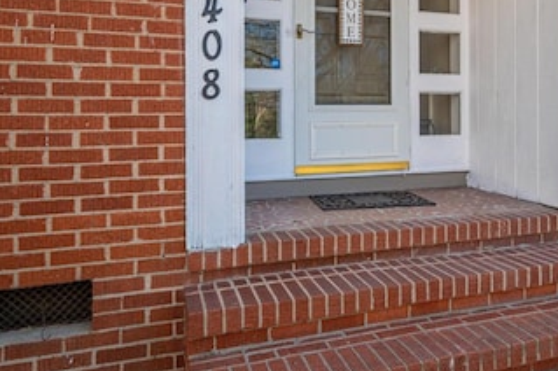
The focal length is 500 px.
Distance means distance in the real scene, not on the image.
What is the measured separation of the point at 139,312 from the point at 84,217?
1.57 feet

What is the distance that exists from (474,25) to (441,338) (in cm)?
248

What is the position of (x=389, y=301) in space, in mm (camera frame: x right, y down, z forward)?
(503, 505, 2308)

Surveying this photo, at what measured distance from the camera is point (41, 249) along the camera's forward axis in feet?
7.37

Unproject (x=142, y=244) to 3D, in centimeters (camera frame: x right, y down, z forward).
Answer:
(-59, 24, 235)

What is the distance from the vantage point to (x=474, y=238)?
8.94 feet

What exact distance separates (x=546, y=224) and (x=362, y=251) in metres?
1.19

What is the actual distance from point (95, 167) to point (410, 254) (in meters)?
1.60

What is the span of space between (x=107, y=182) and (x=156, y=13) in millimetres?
779

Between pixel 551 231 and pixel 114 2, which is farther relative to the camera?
pixel 551 231

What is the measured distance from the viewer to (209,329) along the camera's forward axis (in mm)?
2114

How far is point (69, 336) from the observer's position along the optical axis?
7.61 ft

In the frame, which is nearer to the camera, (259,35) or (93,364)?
(93,364)

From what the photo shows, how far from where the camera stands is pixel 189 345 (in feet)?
7.09

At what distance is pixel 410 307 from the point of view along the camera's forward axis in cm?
236

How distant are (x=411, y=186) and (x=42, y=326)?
2503 millimetres

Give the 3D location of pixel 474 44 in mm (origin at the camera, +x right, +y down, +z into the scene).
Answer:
(1516, -1084, 3636)

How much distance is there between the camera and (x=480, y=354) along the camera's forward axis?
2.09m

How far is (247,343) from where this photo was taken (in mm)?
2204

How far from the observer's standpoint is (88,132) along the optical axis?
7.31 ft
